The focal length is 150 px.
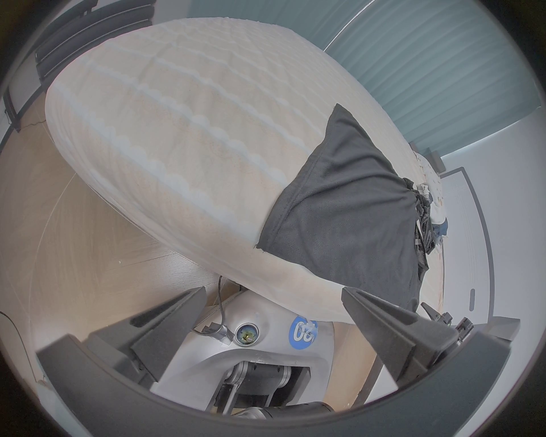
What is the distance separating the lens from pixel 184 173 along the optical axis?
125 mm

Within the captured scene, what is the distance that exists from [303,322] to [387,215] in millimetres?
338

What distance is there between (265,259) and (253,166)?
10.3 cm

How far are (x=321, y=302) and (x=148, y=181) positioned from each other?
274 mm

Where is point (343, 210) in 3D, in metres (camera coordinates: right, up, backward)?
(0.104, 0.012, -0.205)

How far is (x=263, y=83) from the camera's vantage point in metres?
0.213

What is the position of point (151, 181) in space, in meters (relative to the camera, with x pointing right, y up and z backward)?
(-0.115, 0.035, -0.113)

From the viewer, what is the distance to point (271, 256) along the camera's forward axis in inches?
6.07

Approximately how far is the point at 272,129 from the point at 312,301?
10.32 inches

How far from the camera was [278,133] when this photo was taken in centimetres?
19.2

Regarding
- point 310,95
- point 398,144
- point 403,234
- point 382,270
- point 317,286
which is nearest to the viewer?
point 317,286

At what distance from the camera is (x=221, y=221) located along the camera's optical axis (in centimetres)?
13.7

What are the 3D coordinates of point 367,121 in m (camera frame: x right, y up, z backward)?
(0.358, 0.365, -0.433)

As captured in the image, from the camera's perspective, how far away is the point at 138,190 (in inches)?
4.39

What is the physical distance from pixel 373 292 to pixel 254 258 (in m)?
0.221

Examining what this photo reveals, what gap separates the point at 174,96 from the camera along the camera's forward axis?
0.427 feet

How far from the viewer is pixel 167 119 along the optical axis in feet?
0.402

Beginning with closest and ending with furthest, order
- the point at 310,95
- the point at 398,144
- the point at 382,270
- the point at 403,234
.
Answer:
1. the point at 382,270
2. the point at 310,95
3. the point at 403,234
4. the point at 398,144

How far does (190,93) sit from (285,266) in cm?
24.9

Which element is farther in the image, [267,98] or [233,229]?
[267,98]

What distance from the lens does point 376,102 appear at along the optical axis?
79.9 centimetres

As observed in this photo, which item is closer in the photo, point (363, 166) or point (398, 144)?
point (363, 166)

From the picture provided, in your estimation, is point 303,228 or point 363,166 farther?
point 363,166
